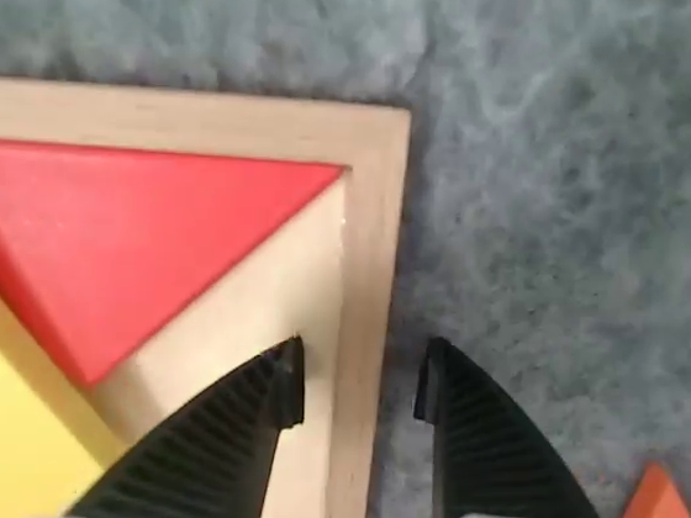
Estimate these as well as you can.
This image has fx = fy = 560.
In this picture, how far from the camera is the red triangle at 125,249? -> 11.1 centimeters
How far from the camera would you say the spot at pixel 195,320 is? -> 12.1 centimeters
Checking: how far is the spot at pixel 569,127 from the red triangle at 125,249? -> 9.0 centimeters
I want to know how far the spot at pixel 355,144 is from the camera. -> 10.3 centimeters
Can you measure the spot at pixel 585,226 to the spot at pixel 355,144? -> 5.0 centimeters
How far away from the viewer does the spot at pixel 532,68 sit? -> 10.5 centimeters
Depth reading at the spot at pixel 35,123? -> 10.0 centimeters
